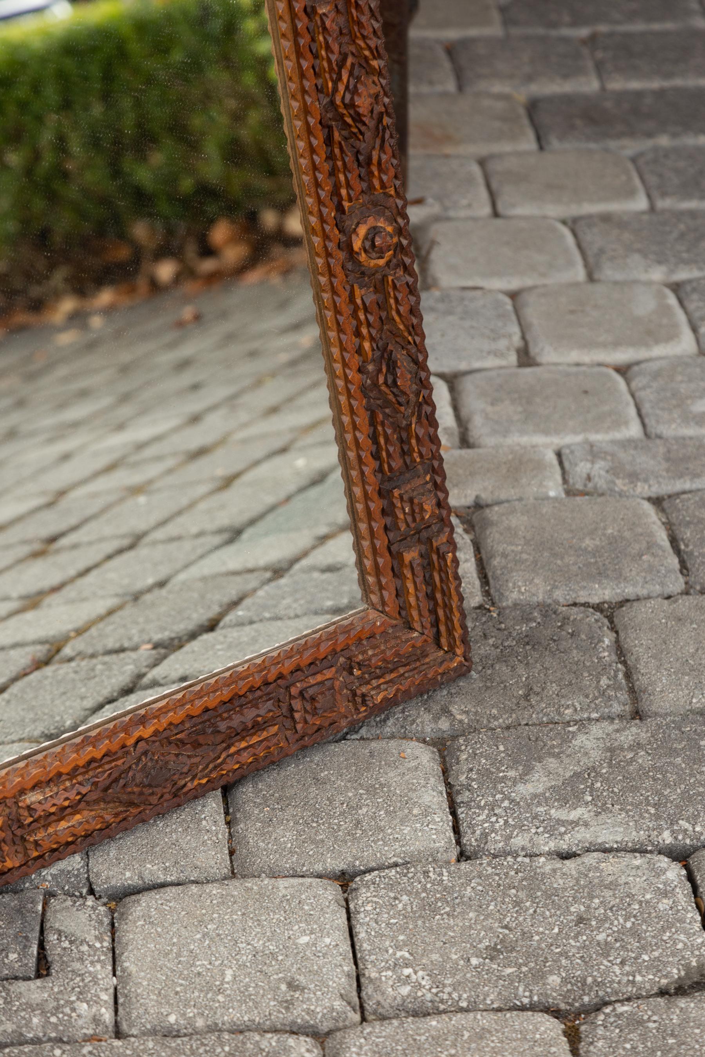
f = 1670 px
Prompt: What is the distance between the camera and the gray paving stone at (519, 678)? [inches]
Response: 45.5 inches

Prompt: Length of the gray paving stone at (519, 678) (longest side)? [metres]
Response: 0.190 metres

